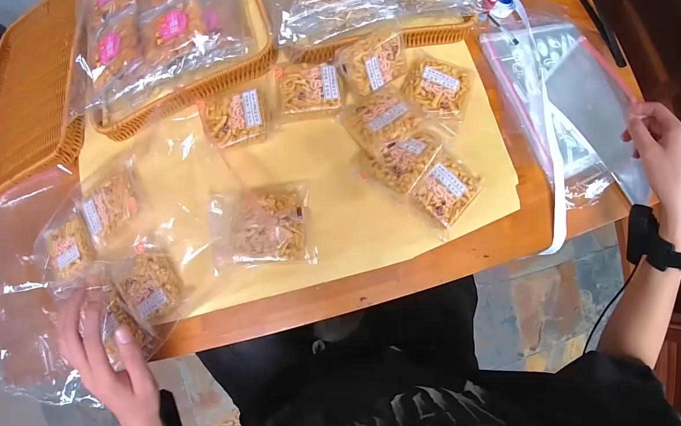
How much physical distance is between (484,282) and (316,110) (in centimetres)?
92.8

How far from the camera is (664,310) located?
273mm

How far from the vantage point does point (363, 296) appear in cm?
38.3

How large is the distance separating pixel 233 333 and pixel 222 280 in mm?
63

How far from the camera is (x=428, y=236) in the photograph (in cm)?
39.0

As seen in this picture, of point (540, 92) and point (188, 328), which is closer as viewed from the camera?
point (188, 328)

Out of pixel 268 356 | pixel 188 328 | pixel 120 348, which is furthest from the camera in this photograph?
pixel 268 356

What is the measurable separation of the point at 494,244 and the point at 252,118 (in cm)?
31.1

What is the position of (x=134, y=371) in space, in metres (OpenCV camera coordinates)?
(-0.192, 0.137, 0.260)

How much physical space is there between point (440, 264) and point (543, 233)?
0.145m

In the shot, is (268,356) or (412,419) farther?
(268,356)

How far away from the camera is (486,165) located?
1.309 feet

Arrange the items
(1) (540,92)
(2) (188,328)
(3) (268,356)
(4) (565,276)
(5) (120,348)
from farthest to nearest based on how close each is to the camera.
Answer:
1. (4) (565,276)
2. (3) (268,356)
3. (1) (540,92)
4. (2) (188,328)
5. (5) (120,348)

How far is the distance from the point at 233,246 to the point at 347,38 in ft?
0.816

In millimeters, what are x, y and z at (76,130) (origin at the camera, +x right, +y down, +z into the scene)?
(-359, -116, 372)

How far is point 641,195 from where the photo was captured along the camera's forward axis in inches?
15.57

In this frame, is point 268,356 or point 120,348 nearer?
point 120,348

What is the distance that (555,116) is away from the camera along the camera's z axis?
407mm

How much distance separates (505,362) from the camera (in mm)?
1045

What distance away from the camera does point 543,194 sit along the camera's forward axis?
1.311ft

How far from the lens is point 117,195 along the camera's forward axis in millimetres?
362

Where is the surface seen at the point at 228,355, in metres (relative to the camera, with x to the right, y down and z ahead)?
(-0.187, 0.227, 0.528)

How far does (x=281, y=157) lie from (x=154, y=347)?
0.263 metres
